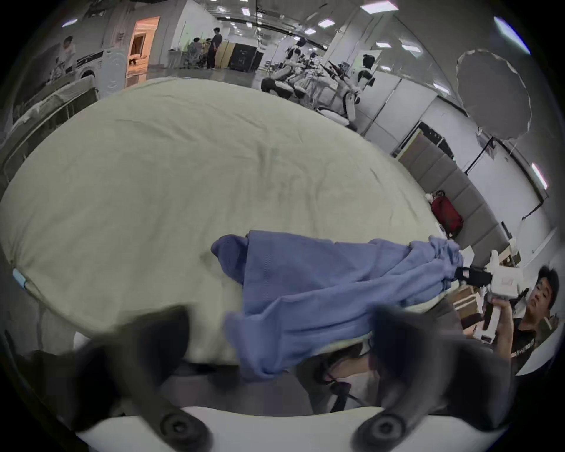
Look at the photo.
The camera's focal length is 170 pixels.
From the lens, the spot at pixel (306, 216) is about 9.3 inches away.
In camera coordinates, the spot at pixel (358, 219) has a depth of 11.4 inches.
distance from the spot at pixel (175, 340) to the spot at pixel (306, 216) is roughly 8.2 inches
